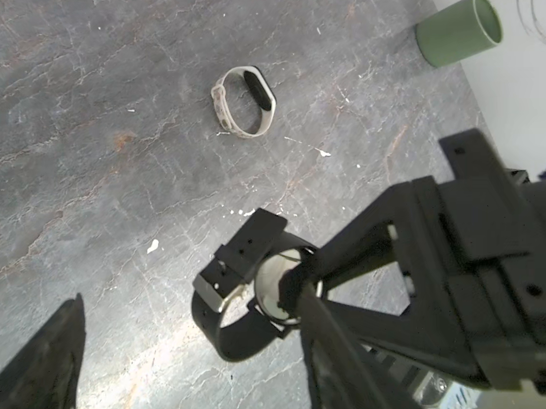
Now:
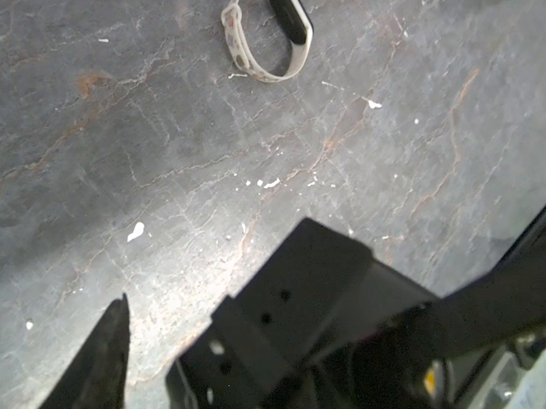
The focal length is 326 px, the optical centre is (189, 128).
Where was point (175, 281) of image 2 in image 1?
[180, 283]
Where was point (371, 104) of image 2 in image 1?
[322, 153]
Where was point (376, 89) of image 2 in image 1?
[326, 141]
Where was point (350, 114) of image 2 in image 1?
[306, 161]
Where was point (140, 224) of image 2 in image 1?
[156, 241]
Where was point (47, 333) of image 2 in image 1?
[93, 318]
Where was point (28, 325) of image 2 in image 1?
hidden
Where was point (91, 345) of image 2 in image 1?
on the gripper
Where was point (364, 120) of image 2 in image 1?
[317, 165]
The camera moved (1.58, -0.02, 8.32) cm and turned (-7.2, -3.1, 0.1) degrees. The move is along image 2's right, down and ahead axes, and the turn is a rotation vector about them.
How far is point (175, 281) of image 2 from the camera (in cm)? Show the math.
Same point in image 1: (180, 283)
Lens distortion: small, but non-square pixels can throw off triangulation
Estimated depth ≈ 19.0 cm
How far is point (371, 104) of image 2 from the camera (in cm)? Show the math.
Same point in image 1: (322, 153)
Lens distortion: small
Without the rotation = (322, 153) rotated by (7.2, 3.1, -0.1) degrees = (343, 112)
Disparity in x = 343 - 371 = -28 px
Pixels from centre = 343 - 189 = 154 px
Depth = (focal length · move right - pixels from centre · move ahead) / disparity = (326 · 1.58 - 154 · 8.32) / (-28) = (515.08 - 1281.28) / (-28) = -766.2 / (-28) = 27.4 cm
